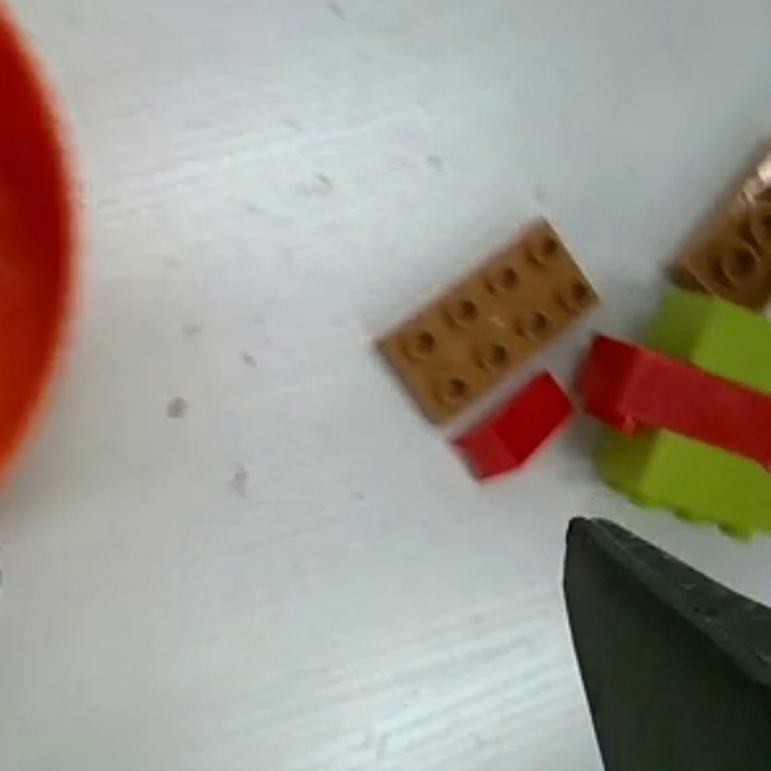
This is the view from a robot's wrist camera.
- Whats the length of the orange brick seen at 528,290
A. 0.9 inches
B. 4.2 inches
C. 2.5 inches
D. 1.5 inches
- C
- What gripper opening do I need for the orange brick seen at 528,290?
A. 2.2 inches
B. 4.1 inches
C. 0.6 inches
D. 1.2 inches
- D
